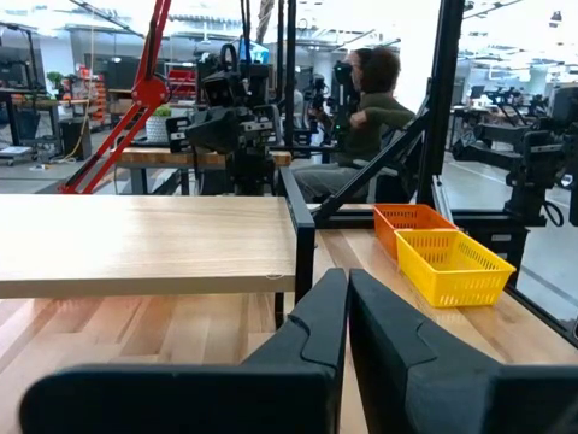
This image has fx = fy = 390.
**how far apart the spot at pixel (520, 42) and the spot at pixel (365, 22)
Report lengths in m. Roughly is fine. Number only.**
1.7

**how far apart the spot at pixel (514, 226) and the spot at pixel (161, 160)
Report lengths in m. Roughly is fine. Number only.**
1.4

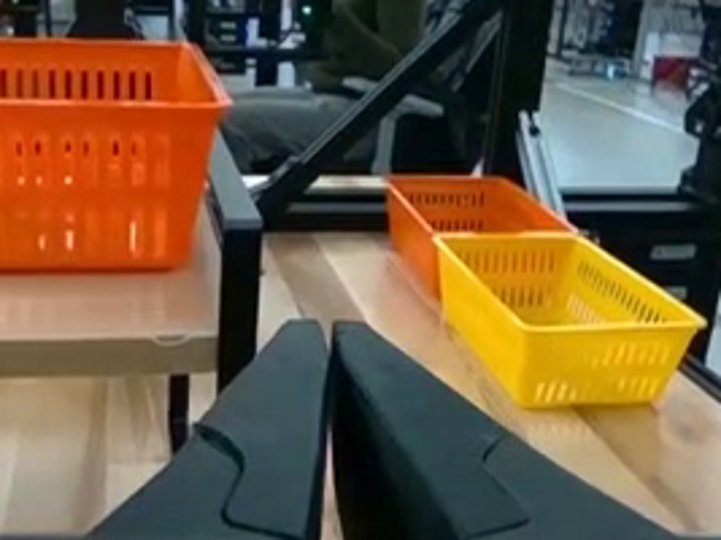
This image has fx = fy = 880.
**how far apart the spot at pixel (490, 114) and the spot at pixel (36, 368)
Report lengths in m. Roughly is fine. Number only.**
0.6

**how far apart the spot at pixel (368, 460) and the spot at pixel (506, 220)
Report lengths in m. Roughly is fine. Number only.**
0.7

